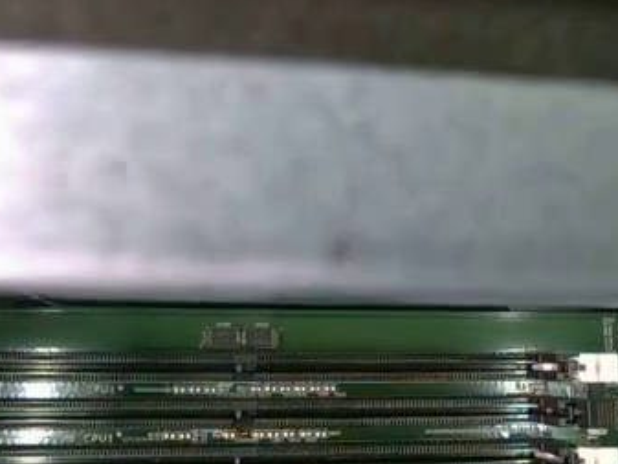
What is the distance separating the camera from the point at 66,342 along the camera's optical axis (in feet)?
0.545

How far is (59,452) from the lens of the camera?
6.35 inches

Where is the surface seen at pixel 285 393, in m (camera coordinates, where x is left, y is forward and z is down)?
(0.005, 0.167, 0.037)

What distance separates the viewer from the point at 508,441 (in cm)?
16.8

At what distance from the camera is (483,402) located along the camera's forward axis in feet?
0.553

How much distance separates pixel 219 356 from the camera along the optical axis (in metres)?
0.167

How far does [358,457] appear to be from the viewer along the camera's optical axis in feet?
0.542

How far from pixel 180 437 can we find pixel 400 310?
58mm

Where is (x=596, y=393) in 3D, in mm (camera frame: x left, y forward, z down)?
(-65, 157, 36)

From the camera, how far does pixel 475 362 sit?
170mm

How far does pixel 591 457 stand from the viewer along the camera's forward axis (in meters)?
0.153

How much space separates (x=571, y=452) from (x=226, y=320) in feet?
0.275

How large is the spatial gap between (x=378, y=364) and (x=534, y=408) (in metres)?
0.039

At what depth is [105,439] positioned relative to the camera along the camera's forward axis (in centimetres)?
16.3

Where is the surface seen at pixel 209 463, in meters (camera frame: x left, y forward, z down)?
(0.022, 0.163, 0.052)

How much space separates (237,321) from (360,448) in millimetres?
41
